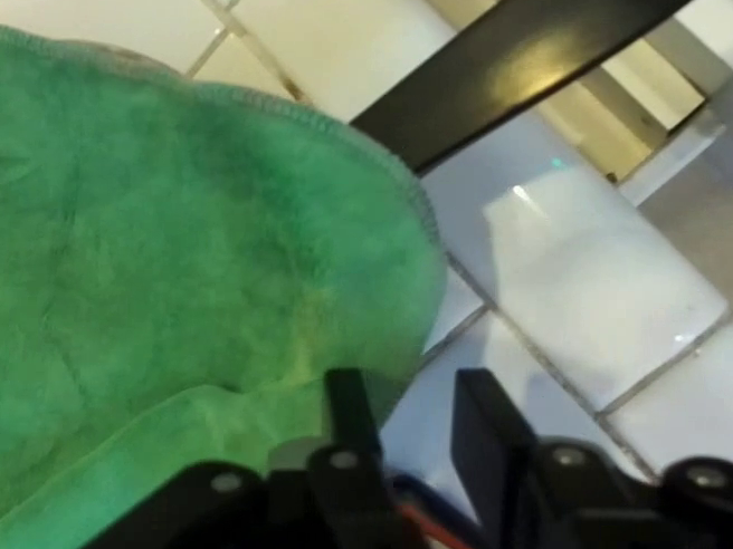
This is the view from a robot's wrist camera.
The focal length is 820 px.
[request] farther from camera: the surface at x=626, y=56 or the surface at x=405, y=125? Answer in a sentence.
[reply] Between the surface at x=405, y=125 and the surface at x=626, y=56, the one that lies farther from the camera is the surface at x=626, y=56.
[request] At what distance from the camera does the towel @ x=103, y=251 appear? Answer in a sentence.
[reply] The towel @ x=103, y=251 lies at roughly 19.5 cm from the camera.
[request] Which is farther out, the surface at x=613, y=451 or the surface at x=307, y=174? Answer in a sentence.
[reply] Ranking the surface at x=613, y=451 and the surface at x=307, y=174 by depth, the farther comes out as the surface at x=613, y=451.
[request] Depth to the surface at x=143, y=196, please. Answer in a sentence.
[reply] The distance from the camera to the surface at x=143, y=196 comes out to 19.1 cm.
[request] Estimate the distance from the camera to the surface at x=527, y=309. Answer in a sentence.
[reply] From where the picture was taken, the surface at x=527, y=309 is about 22.4 cm away.
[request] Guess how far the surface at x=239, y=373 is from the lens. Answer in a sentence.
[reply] The surface at x=239, y=373 lies at roughly 18.5 cm from the camera.
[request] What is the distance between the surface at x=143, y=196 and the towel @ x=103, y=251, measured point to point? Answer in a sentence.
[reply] The Euclidean distance from the surface at x=143, y=196 to the towel @ x=103, y=251 measures 1.8 cm.
